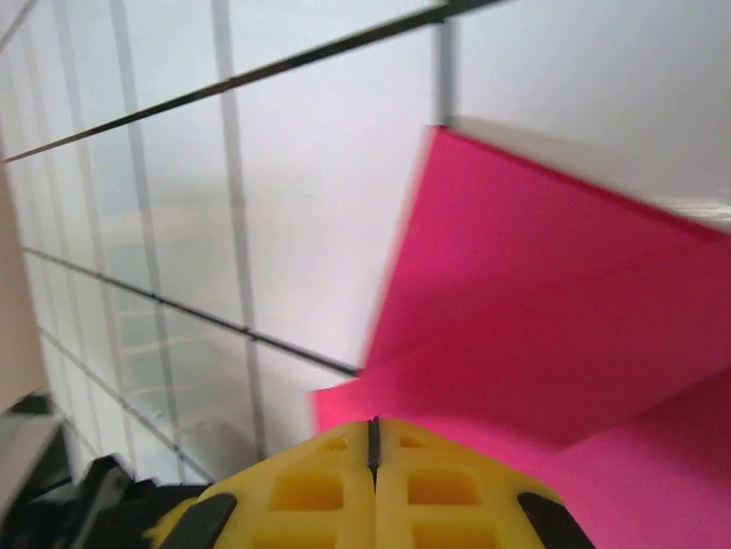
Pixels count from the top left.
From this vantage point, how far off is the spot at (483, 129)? The spot at (483, 129) lies at roughly 103 mm from the camera.
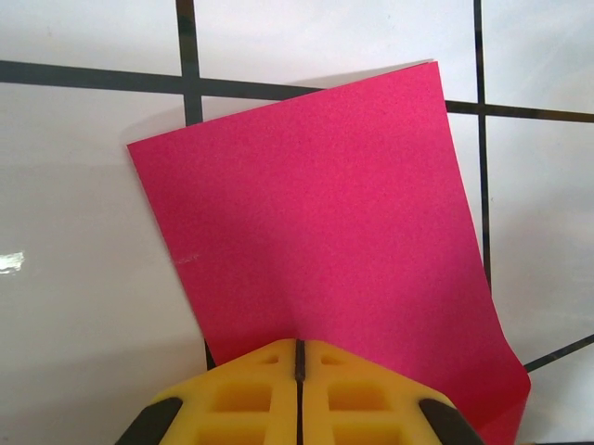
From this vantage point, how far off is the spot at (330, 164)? The spot at (330, 164) lies at roughly 99 mm from the camera.
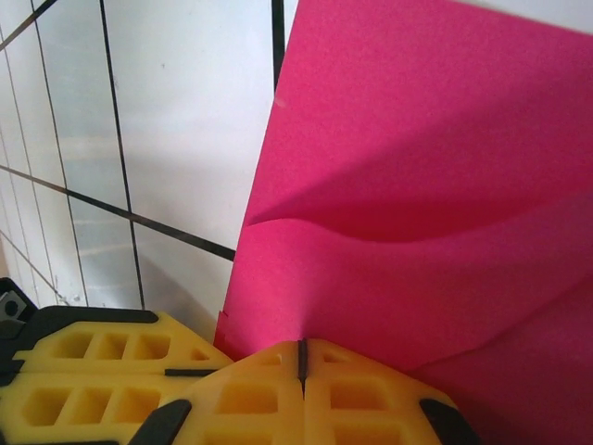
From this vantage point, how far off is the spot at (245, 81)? The spot at (245, 81) lies at roughly 92 mm from the camera.
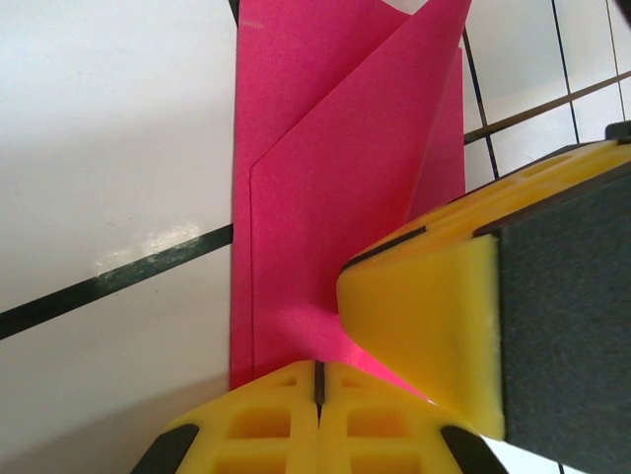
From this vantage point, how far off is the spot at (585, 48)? The spot at (585, 48) lies at roughly 235 mm from the camera.
